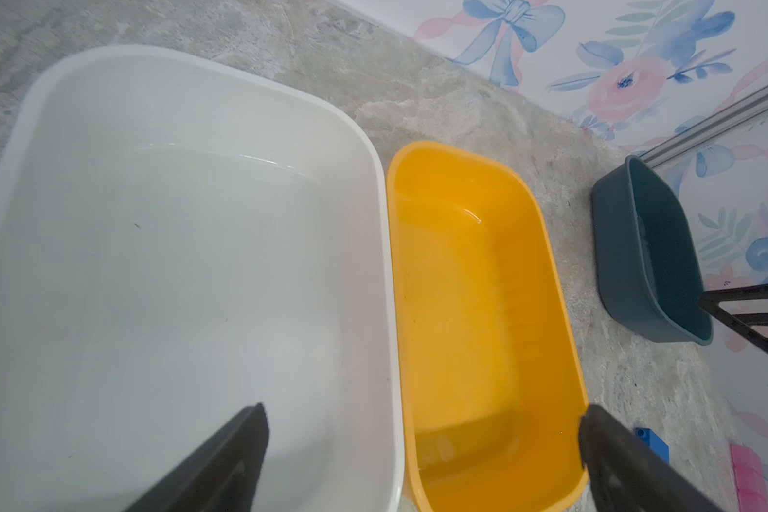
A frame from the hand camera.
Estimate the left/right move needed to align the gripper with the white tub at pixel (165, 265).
For the white tub at pixel (165, 265): 0.149 meters to the left.
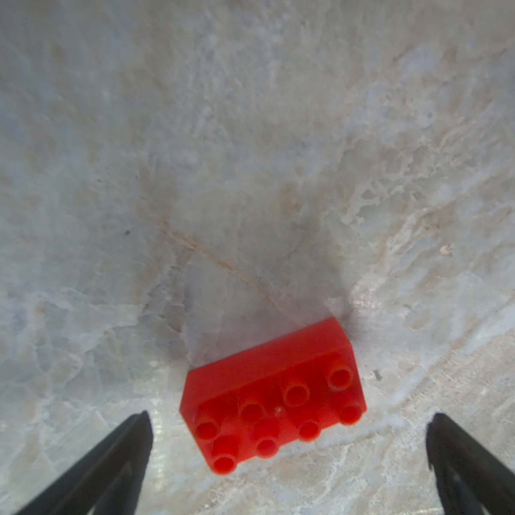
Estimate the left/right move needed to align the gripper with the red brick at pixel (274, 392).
For the red brick at pixel (274, 392): 0.004 meters to the left.
